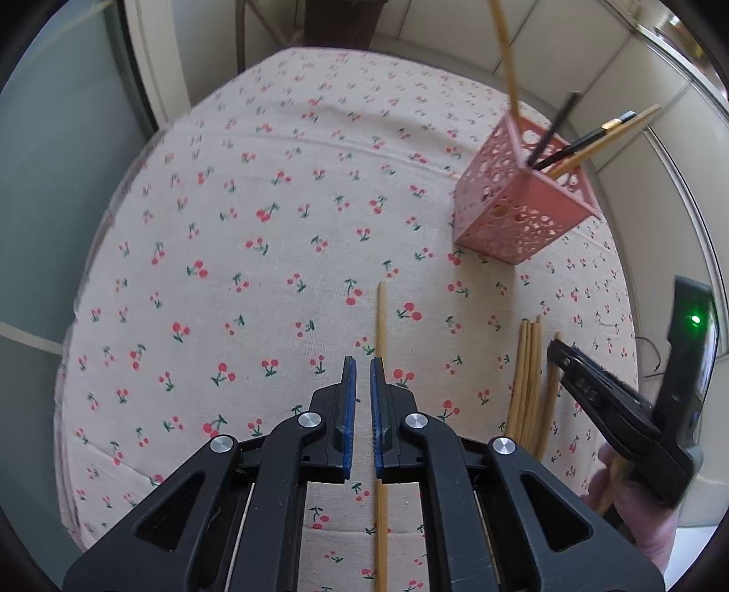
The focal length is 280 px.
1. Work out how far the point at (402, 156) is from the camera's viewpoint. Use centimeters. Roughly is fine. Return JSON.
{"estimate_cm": 24}
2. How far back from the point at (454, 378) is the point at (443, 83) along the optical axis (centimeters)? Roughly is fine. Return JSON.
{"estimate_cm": 12}
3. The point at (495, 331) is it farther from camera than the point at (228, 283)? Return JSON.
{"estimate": true}
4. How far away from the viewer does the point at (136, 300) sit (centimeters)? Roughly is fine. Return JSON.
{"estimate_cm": 16}
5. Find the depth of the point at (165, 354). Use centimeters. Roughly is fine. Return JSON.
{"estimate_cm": 15}
